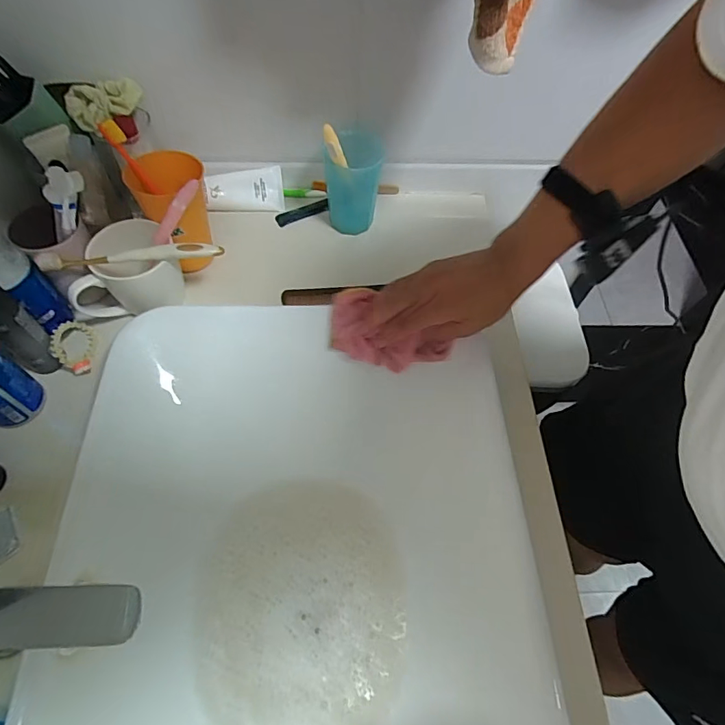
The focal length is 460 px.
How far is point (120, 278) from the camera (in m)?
0.481
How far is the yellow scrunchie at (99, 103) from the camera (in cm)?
51.8
